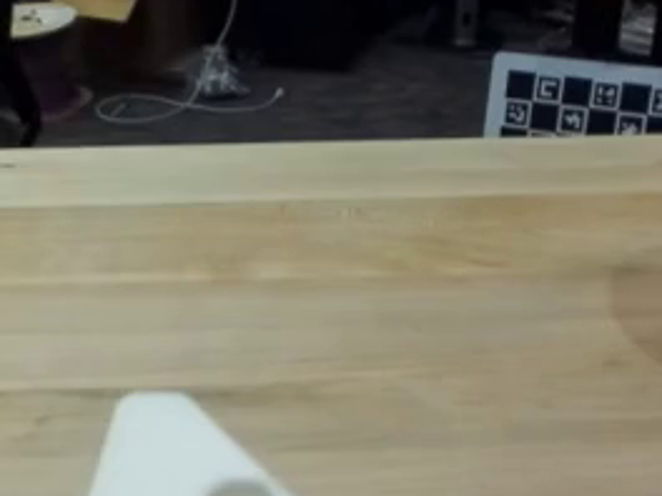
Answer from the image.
camera-nearest of the surface at (565, 13) and the surface at (134, 124) - The surface at (134, 124).
the surface at (8, 68) observed depth - 1.67 m.
lens-to-surface at (199, 281) distance - 0.53 m.
the surface at (420, 131) ↔ the surface at (565, 13) distance - 1.17 m.
depth offset the surface at (420, 131) relative to the surface at (116, 209) - 2.34 m.
the surface at (480, 279) depth - 0.52 m.
